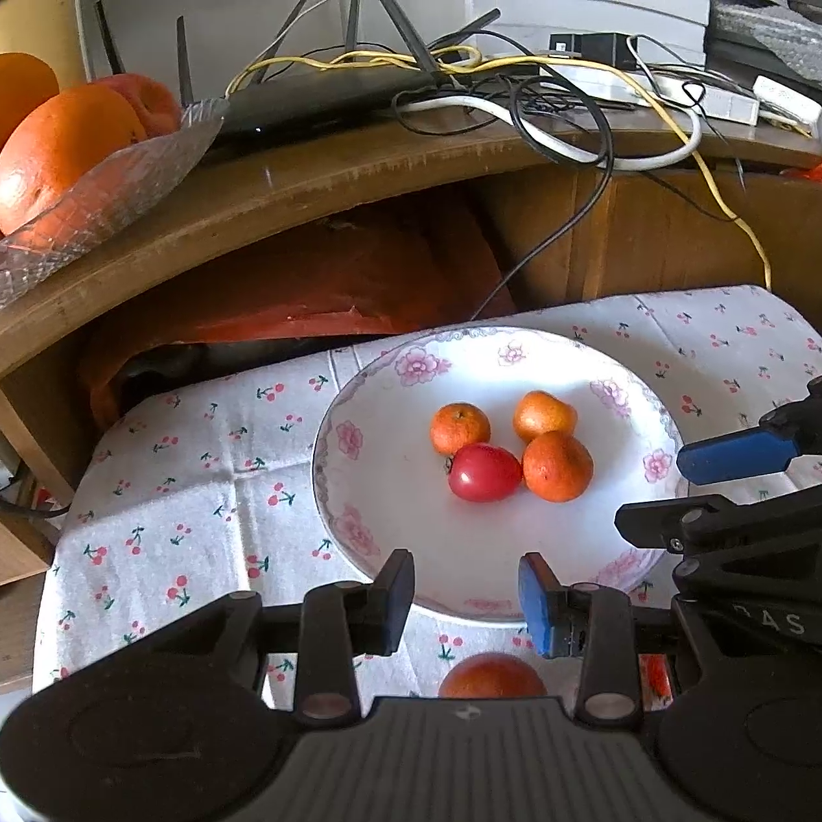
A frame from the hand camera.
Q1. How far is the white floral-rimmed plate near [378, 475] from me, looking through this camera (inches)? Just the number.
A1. 9.7

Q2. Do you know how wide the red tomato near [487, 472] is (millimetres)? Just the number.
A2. 34

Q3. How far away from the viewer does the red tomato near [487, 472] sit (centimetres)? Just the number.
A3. 22.3

